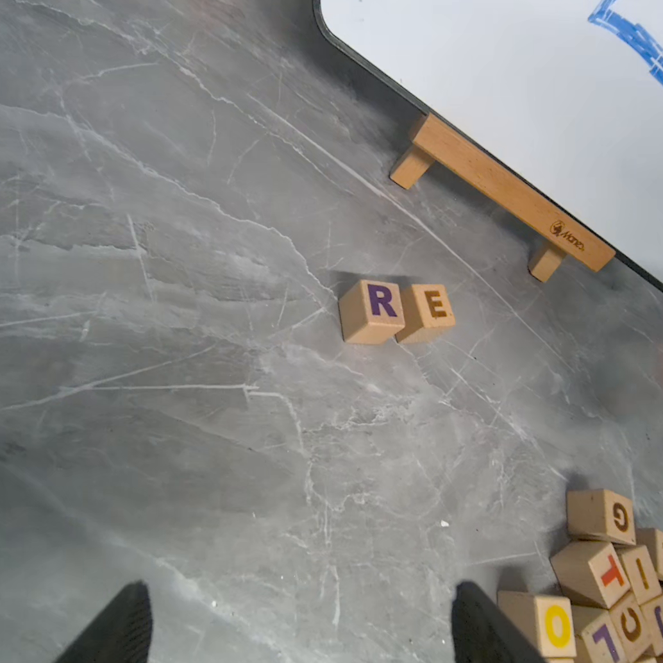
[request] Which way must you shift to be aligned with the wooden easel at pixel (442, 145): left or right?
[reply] Right
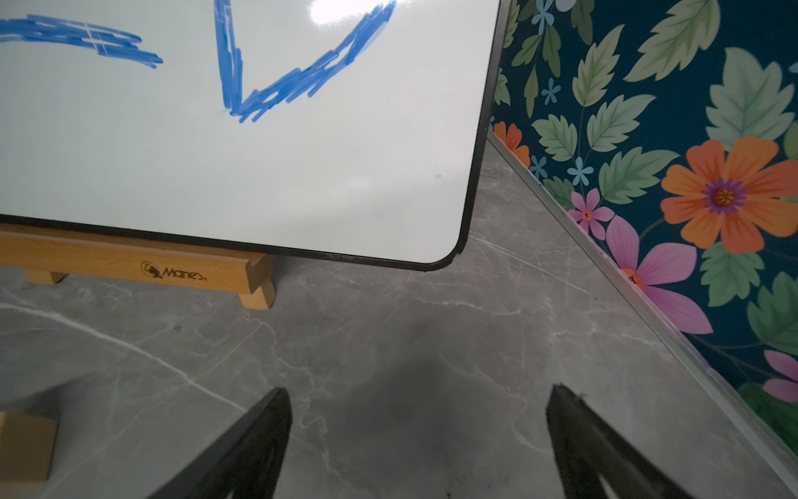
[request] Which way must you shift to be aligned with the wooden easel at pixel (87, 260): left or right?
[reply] Left
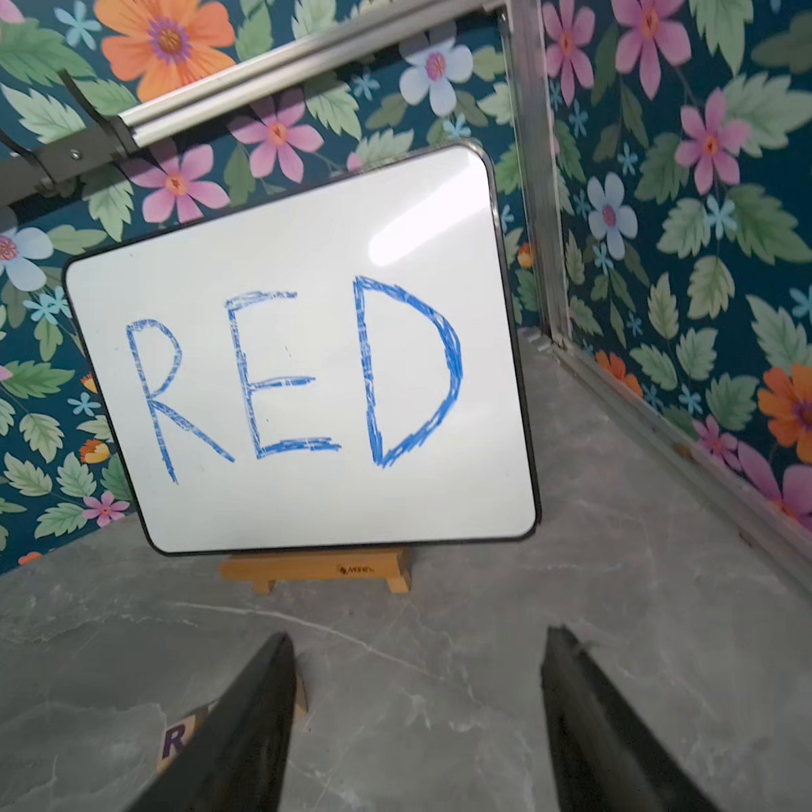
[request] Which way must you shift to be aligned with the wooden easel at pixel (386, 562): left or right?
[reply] Left
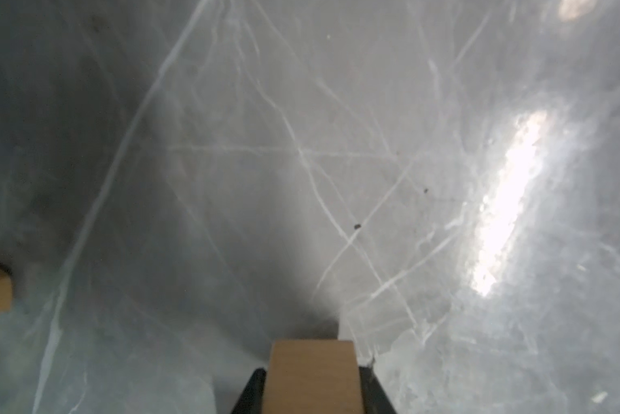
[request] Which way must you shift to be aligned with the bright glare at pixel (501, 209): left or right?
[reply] Right
